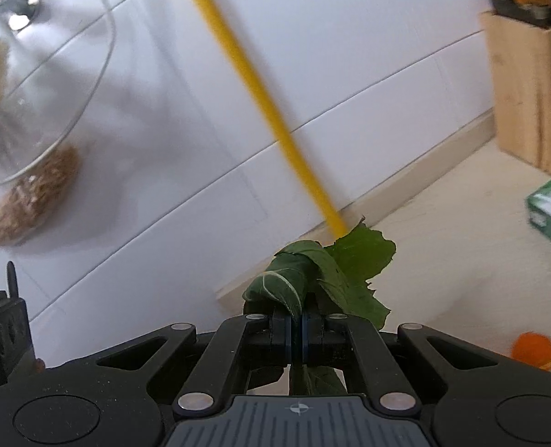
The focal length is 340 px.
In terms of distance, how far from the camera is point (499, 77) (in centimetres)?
34.1

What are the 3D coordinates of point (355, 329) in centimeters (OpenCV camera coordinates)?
(2.1, 2.8, 8.7)

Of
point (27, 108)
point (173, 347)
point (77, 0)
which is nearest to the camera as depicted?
point (173, 347)

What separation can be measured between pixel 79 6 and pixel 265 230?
0.373 m

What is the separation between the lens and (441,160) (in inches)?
18.15

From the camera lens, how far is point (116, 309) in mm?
440

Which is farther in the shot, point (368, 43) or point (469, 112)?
point (469, 112)

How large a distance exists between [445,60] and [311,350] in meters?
0.490

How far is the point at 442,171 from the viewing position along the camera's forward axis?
46.6 centimetres

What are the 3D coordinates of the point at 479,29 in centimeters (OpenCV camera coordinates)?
(31.8, -30.9, 40.7)

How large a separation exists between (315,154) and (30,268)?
0.423m

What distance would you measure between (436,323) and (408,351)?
9.95 inches

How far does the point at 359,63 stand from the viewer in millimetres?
394

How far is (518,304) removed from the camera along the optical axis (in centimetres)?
25.1

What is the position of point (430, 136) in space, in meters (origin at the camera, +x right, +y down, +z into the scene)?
(0.226, -0.129, 0.457)

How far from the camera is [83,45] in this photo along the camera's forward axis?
30.5cm

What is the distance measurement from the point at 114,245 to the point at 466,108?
1.799 feet

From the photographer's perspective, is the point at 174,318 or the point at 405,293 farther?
the point at 174,318

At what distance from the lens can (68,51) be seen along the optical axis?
30.1cm

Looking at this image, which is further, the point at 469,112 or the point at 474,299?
the point at 469,112

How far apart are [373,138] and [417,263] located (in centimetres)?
17.9

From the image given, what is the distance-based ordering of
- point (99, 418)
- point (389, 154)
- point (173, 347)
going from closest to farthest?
point (99, 418) < point (173, 347) < point (389, 154)

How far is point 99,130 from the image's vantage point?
0.351 metres
